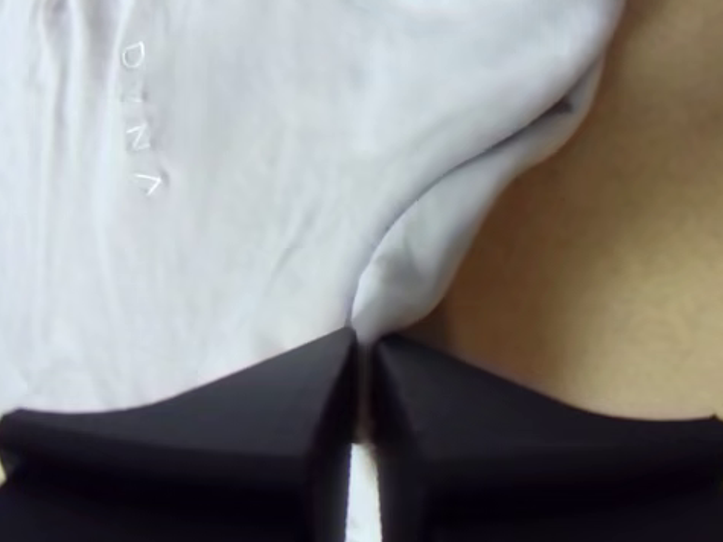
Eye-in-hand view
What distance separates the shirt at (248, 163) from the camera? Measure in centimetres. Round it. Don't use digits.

fifteen centimetres

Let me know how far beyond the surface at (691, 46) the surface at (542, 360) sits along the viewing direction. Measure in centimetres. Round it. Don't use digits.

three centimetres

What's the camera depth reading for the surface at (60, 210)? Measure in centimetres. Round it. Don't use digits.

twenty-one centimetres

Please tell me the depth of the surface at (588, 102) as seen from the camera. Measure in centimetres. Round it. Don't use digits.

ten centimetres

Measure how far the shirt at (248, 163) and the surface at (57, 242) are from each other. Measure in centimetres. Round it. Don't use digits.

twelve centimetres

